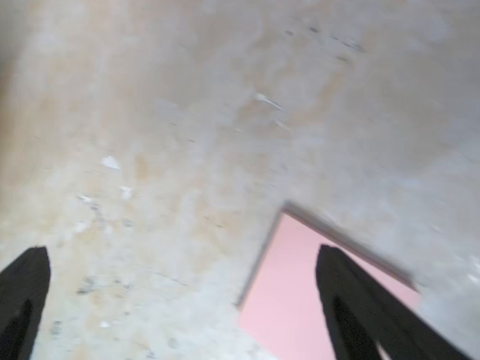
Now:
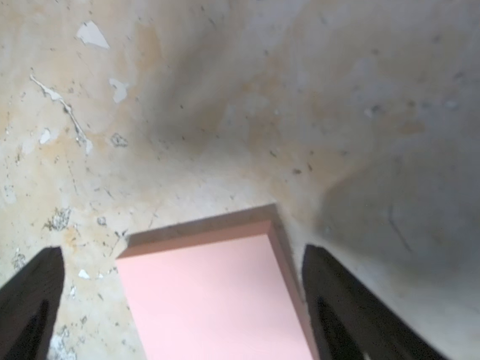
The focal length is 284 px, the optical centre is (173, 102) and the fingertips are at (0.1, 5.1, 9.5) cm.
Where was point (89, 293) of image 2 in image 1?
[107, 338]
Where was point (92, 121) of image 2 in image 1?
[110, 213]
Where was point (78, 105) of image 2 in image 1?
[101, 203]
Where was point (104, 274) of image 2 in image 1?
[119, 320]
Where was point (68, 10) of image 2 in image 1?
[96, 149]
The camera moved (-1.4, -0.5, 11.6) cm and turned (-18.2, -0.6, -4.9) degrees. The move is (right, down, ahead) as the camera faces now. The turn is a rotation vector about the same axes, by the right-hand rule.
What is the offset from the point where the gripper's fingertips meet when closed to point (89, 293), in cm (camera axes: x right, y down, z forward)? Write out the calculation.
Same point in image 1: (107, 338)
Lens distortion: small
Without the rotation = (107, 338) rotated by (18.2, 0.6, 4.9) degrees = (108, 209)
Shift in y = 209 - 293 = -84 px
Pixels from centre = 209 - 102 = 107 px
Depth = (focal length × move down - pixels from centre × move ahead) / shift = (284 × (-0.5) - 107 × 11.6) / (-84) = (-142 - 1241.2) / (-84) = -1383.2 / (-84) = 16.5 cm
Right of the camera ≈ -4.9 cm
Down from the camera ≈ 10.5 cm
Offset = (right, down, depth) - fingertips = (-4.9, 10.5, 16.5) - (0.1, 5.1, 9.5) = (-5.0, 5.4, 7.0) cm
Between the fingers? no
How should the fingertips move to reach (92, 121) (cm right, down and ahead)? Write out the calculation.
Same point in image 1: (110, 213)
Lens distortion: small, but non-square pixels can throw off triangulation
Depth by eye ≈ 14.3 cm
Right of the camera = (x - centre x) × depth / focal length = (92 - 173) × 14.3 / 284 = -4.1 cm
Down from the camera = (y - centre y) × depth / focal length = (121 - 102) × 14.3 / 284 = 1.0 cm
Offset = (right, down, depth) - fingertips = (-4.1, 1.0, 14.3) - (0.1, 5.1, 9.5) = (-4.2, -4.1, 4.8) cm
Between the fingers? no
